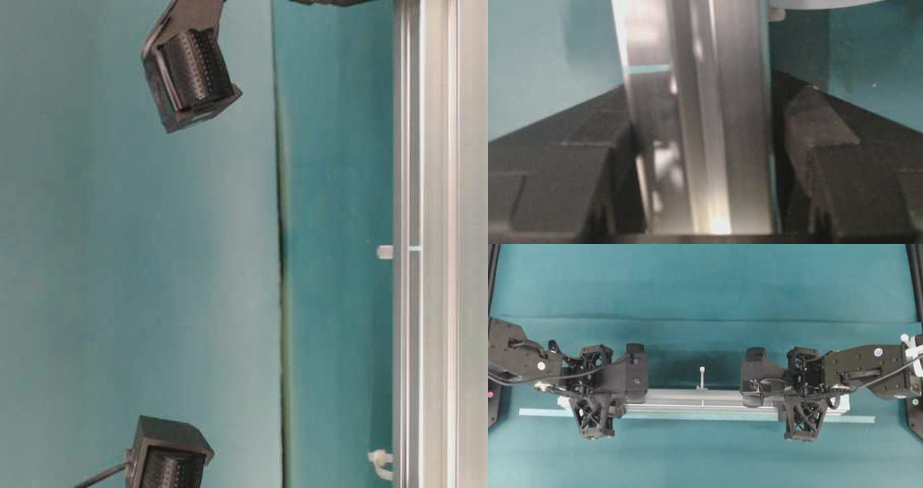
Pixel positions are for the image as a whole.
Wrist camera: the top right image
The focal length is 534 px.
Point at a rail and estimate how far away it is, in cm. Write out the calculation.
Position in the image: (688, 17)
Opposite edges: (619, 47), (767, 38)
Size in the image = sqrt((767 - 619)^2 + (47 - 38)^2) = 148 px
Real size: about 3.1 cm
Depth = focal length * real size / size in the image = 534 * 3.1 / 148 = 11.2 cm
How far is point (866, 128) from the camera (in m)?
0.097
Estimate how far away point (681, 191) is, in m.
0.123
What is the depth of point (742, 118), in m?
0.117
